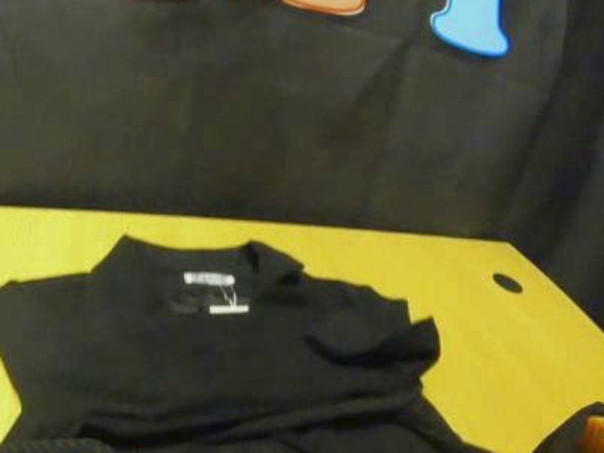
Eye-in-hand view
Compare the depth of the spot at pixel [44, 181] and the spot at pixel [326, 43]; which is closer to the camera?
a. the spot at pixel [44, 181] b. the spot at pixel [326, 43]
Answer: a. the spot at pixel [44, 181]
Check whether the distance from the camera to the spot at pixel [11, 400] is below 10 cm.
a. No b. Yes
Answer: a. No
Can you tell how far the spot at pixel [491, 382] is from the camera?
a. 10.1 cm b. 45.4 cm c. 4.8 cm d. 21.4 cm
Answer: b. 45.4 cm
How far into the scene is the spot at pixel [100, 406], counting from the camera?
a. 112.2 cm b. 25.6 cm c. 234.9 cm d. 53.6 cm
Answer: b. 25.6 cm
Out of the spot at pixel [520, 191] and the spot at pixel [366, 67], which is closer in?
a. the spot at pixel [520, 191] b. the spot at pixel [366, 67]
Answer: b. the spot at pixel [366, 67]
